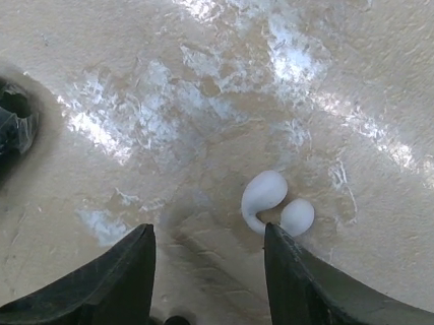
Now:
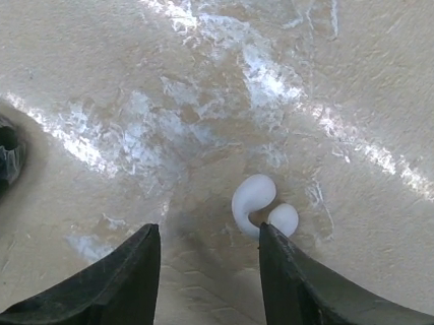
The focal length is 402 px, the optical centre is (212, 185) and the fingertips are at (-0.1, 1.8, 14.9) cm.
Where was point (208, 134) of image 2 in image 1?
[229, 108]
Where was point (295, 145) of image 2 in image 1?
[320, 122]
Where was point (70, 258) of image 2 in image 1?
[81, 233]
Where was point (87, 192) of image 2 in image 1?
[101, 165]
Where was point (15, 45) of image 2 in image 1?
[31, 9]
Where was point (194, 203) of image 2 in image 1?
[211, 181]
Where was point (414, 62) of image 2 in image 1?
out of view
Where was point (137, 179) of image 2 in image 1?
[153, 153]
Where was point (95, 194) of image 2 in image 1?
[108, 168]
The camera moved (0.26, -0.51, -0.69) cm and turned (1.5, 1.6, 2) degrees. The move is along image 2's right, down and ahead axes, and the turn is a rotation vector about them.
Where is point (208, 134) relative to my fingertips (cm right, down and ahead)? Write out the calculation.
Same point in image 1: (229, 108)
Lens distortion: small
With the camera's turn undone = (229, 108) rotated by (-1.5, -1.6, -2) degrees = (215, 119)
Disparity in y = 119 - 134 = -15 px
Pixels from centre = 119 - 185 = -66 px
Depth = (focal length * move down - pixels from centre * move ahead) / disparity = (402 * (-0.51) - (-66) * (-0.69)) / (-15) = (-205.02 - 45.54) / (-15) = -250.56 / (-15) = 16.7 cm
Right of the camera = (x - centre x) * depth / focal length = (208 - 212) * 16.7 / 402 = -0.2 cm
Down from the camera = (y - centre y) * depth / focal length = (134 - 185) * 16.7 / 402 = -2.1 cm
From the fingertips = (right, down, depth) - fingertips = (-0.2, -2.1, 16.7) - (-0.1, 1.8, 14.9) = (-0.1, -3.9, 1.8) cm
Is that point where the fingertips would close? no
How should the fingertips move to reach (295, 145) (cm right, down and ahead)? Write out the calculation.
Same point in image 1: (320, 122)
Lens distortion: small
With the camera's turn undone = (320, 122) rotated by (-1.5, -1.6, -2) degrees = (306, 130)
Disparity in y = 130 - 145 = -15 px
Pixels from centre = 130 - 185 = -55 px
Depth = (focal length * move down - pixels from centre * move ahead) / disparity = (402 * (-0.51) - (-55) * (-0.69)) / (-15) = (-205.02 - 37.95) / (-15) = -242.97 / (-15) = 16.2 cm
Right of the camera = (x - centre x) * depth / focal length = (295 - 212) * 16.2 / 402 = 3.3 cm
Down from the camera = (y - centre y) * depth / focal length = (145 - 185) * 16.2 / 402 = -1.6 cm
From the fingertips = (right, down, depth) - fingertips = (3.3, -1.6, 16.2) - (-0.1, 1.8, 14.9) = (3.4, -3.4, 1.3) cm
Is that point where the fingertips would close? no
